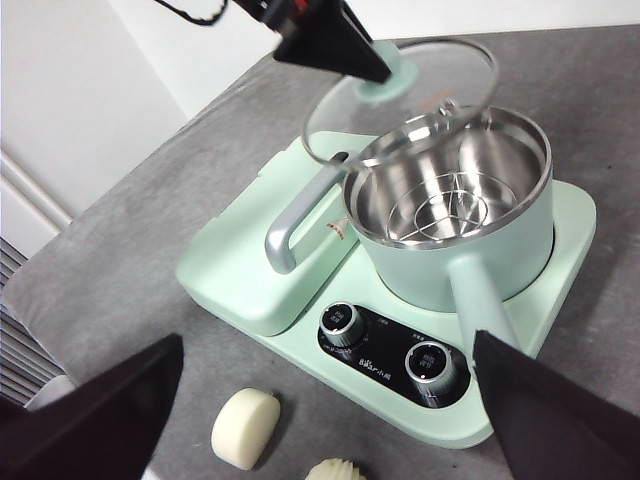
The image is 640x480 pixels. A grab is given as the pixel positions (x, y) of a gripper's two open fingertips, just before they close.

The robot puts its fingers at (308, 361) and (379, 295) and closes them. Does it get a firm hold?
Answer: No

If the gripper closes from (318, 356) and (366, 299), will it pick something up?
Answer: No

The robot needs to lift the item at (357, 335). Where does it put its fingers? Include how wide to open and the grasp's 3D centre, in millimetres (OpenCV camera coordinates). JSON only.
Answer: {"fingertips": [[335, 291], [356, 370]], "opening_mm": 82, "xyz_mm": [14, 74, 377]}

